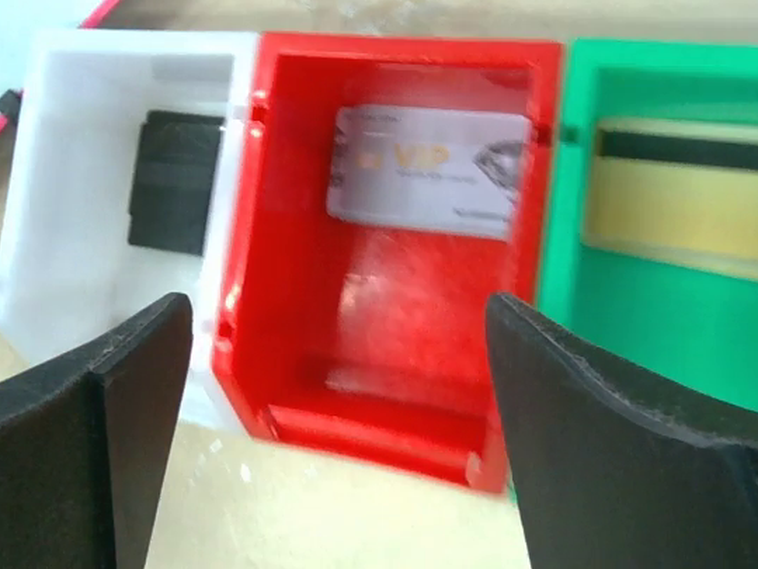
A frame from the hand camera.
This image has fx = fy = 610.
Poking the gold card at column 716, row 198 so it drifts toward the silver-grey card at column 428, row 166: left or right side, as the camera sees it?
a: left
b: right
b: right

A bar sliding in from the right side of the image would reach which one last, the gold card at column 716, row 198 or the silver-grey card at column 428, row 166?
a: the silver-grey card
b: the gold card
a: the silver-grey card

